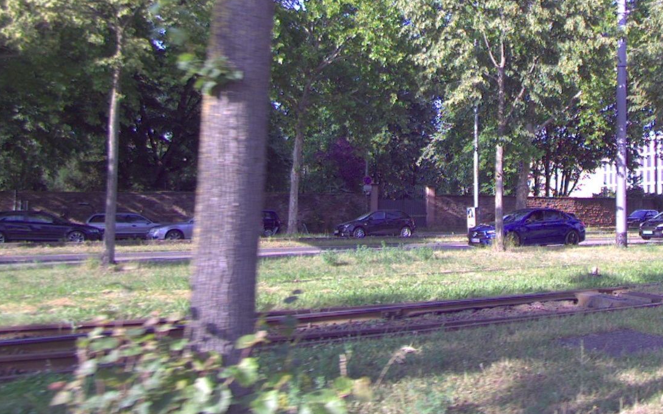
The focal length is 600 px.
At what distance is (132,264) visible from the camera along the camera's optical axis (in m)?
12.7

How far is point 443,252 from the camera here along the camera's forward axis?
15.2 metres

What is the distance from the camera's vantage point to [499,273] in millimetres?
10344

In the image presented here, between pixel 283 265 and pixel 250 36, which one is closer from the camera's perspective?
pixel 250 36

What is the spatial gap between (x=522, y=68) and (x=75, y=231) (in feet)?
59.3

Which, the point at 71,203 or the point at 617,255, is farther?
the point at 71,203

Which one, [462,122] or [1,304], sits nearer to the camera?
[1,304]

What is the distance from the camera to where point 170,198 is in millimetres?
37488

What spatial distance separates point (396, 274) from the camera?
10.4 meters

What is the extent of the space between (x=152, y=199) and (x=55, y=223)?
1250 cm

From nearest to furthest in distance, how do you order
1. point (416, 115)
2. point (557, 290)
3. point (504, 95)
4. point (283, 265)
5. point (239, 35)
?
point (239, 35) < point (557, 290) < point (283, 265) < point (504, 95) < point (416, 115)

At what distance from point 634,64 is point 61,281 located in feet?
62.6

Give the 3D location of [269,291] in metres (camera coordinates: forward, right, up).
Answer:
(8.54, -0.82, -1.12)

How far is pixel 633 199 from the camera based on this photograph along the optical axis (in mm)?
51828

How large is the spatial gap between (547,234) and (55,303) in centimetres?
1613

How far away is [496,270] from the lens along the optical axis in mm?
11277

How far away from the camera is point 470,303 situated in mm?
8522

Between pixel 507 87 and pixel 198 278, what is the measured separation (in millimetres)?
11820

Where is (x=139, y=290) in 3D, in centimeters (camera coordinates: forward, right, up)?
(932, -275, -117)

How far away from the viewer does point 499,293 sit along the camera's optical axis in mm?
8730

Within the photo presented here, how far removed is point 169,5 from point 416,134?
6409 cm

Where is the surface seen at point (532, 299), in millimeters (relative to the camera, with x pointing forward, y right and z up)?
(8567, 2960, -1321)

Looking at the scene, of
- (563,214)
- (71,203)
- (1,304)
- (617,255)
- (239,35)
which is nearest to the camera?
(239,35)
